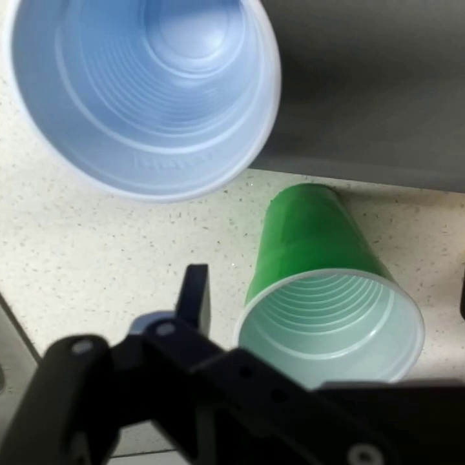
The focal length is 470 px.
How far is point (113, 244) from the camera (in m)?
0.343
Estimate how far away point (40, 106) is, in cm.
17.1
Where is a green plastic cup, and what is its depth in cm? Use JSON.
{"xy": [330, 323], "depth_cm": 28.6}
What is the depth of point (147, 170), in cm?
19.5
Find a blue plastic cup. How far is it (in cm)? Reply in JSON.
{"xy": [147, 75], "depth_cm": 24.5}
